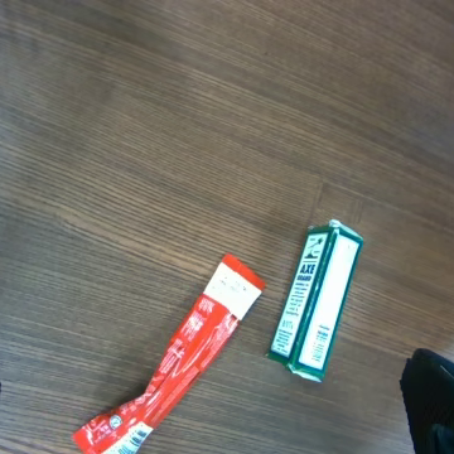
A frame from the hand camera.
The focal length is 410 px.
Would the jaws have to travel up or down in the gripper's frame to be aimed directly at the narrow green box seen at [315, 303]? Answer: down
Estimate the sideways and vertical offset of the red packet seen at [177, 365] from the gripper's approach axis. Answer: left: 1 cm; down: 11 cm
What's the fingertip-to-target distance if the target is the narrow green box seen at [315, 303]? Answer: 18 cm
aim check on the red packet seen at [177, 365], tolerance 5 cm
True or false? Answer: false
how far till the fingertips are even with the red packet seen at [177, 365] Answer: 12 cm
